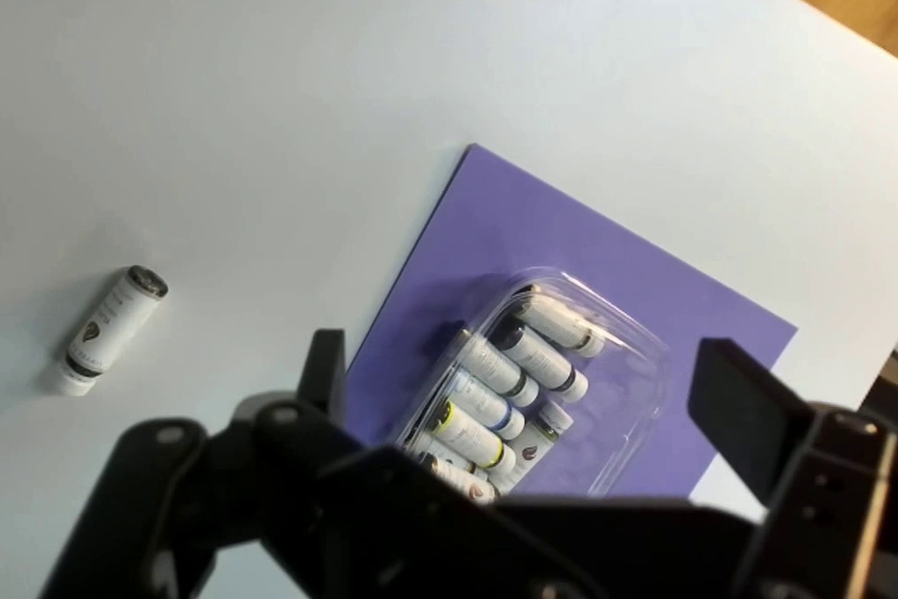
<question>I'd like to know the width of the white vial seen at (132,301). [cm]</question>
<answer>The physical width of the white vial seen at (132,301) comes out to 2.3 centimetres.</answer>
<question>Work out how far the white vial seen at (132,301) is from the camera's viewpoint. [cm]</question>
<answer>The camera sees the white vial seen at (132,301) at a depth of 34.6 centimetres.</answer>
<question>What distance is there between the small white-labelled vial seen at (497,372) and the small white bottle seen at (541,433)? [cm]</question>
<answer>The real-world distance between the small white-labelled vial seen at (497,372) and the small white bottle seen at (541,433) is approximately 6.6 centimetres.</answer>
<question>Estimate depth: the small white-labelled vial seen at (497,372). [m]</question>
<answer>In this image, the depth of the small white-labelled vial seen at (497,372) is roughly 0.424 metres.</answer>
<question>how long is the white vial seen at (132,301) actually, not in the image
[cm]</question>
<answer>The estimate for the length of the white vial seen at (132,301) is 8.1 centimetres.</answer>
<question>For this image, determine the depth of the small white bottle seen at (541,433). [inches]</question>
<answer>The z-distance from the camera to the small white bottle seen at (541,433) is 17.9 inches.</answer>
